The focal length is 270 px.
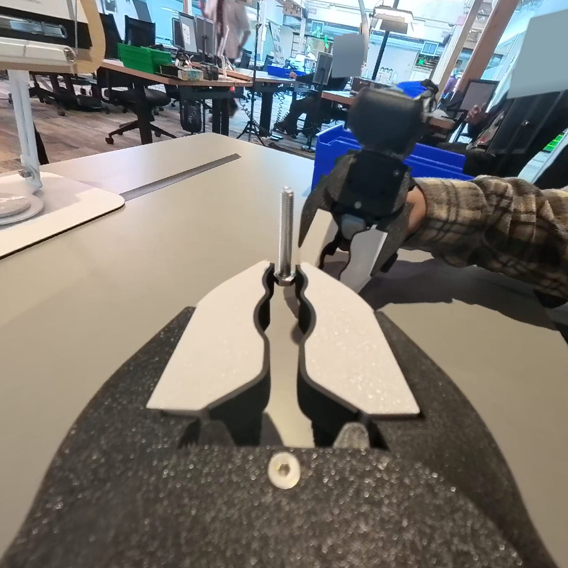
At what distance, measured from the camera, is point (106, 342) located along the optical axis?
0.209 meters

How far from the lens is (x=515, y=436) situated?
20.1 cm

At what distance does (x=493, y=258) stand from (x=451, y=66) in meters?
6.103

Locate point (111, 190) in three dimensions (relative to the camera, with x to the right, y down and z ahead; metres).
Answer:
(-0.256, -0.138, 0.403)

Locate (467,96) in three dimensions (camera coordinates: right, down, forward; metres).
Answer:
(1.579, -1.613, 2.301)

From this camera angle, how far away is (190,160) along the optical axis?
563mm

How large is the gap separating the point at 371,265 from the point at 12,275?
0.322m

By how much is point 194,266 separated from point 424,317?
10.21 inches

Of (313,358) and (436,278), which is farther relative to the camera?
(436,278)

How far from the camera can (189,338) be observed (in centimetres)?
8.2

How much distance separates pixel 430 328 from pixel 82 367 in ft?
1.019

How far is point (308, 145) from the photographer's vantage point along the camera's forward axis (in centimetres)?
395.7

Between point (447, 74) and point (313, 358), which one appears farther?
point (447, 74)

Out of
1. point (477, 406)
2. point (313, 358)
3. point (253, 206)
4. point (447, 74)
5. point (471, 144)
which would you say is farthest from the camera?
point (447, 74)

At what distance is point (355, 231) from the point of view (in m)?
0.261

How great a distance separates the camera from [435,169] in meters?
0.416

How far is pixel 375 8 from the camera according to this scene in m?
2.076

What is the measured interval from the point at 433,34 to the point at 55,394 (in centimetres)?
721.1

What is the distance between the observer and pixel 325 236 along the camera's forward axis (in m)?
0.247

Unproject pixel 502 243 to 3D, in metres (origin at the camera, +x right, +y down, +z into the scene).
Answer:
(0.246, -0.045, 0.300)

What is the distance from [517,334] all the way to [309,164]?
0.573 metres

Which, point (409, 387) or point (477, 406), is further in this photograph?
point (477, 406)

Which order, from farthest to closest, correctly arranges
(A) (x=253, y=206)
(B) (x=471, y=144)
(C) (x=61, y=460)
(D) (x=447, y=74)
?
(D) (x=447, y=74), (B) (x=471, y=144), (A) (x=253, y=206), (C) (x=61, y=460)
